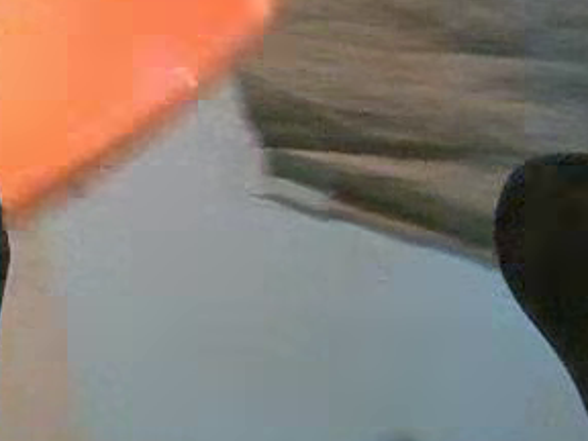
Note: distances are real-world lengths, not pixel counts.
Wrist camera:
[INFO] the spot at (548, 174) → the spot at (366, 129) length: 0.332 m
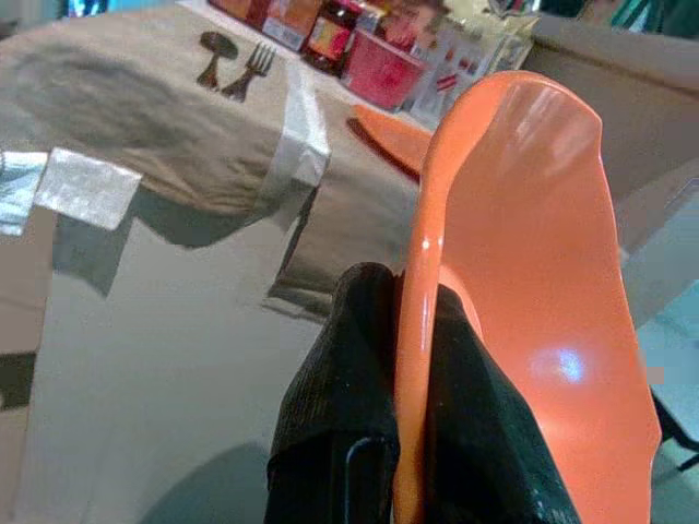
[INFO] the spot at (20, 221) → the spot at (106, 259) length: 0.098 m
